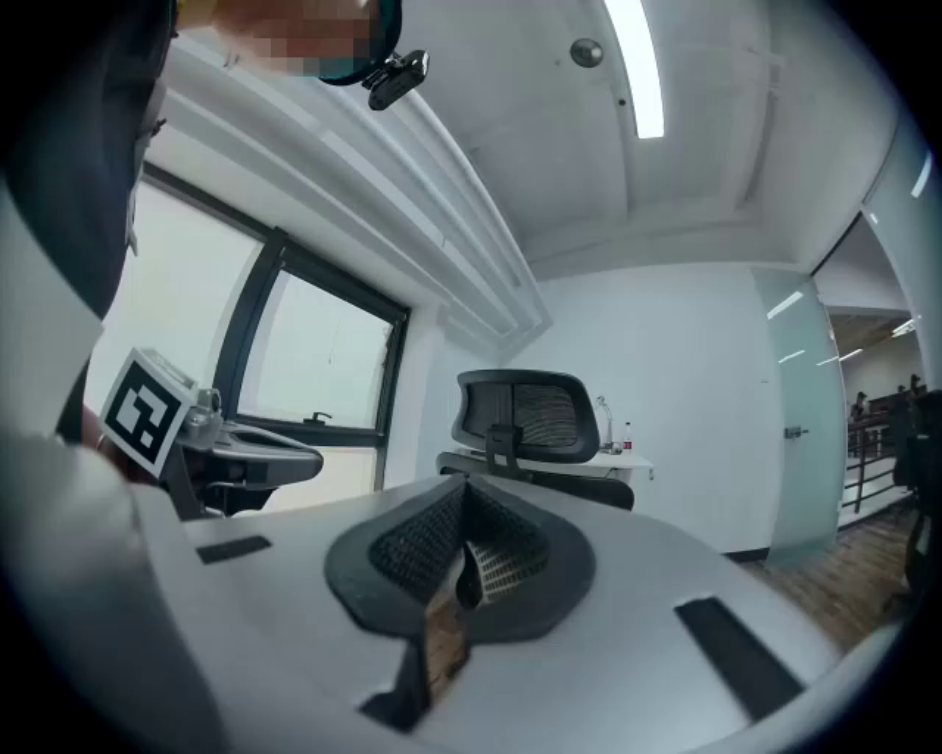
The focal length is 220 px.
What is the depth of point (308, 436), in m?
0.949
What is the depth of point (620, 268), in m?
1.816
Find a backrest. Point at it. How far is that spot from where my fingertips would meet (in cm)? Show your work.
Where the fingertips would meet: pixel (457, 476), depth ~ 10.7 cm
Backrest: pixel (548, 407), depth ~ 42.3 cm
Forward = object depth - fingertip depth = 42.3 - 10.7 = 31.6 cm
Right of the fingertips ~ 16.0 cm
Down from the fingertips ~ 1.7 cm
Straight-line distance = sqrt(forward**2 + right**2 + down**2) = sqrt(31.6**2 + 16.0**2 + 1.7**2) = 35.5 cm
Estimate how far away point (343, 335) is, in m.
1.192
